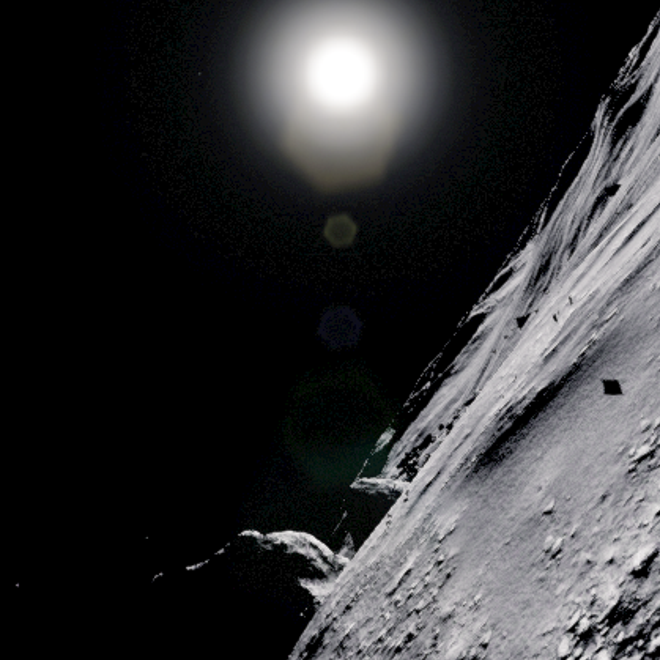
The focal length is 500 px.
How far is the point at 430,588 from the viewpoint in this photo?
83.2 inches

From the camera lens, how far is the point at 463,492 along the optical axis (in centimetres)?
261

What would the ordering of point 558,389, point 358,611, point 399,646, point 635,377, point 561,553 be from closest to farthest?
point 561,553, point 635,377, point 399,646, point 558,389, point 358,611

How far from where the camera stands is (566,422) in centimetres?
190

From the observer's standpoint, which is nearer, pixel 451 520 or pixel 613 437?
pixel 613 437

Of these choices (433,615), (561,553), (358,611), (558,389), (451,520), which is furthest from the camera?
(358,611)

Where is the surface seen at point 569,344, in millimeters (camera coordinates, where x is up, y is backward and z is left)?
(-62, -2699, -1290)

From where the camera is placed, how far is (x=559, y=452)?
69.7 inches

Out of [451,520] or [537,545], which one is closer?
[537,545]

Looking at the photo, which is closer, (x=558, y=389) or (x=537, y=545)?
(x=537, y=545)

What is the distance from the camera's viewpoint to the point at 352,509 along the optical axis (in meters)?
10.0

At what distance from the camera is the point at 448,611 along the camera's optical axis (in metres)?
1.79

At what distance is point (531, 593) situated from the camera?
1.35m

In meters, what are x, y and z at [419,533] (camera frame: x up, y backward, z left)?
(-1.09, -2.91, -0.50)

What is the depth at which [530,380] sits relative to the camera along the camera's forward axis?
2999 millimetres

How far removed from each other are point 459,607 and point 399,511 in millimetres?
2449

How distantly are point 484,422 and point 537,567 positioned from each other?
2.07 metres

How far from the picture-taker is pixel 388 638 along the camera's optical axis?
7.22ft

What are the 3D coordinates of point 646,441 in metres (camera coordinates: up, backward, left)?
(-0.27, -1.29, -0.80)

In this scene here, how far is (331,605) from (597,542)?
3.25 meters

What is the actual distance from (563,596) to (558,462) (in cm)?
60

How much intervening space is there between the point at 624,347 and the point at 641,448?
67 centimetres

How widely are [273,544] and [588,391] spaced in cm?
717
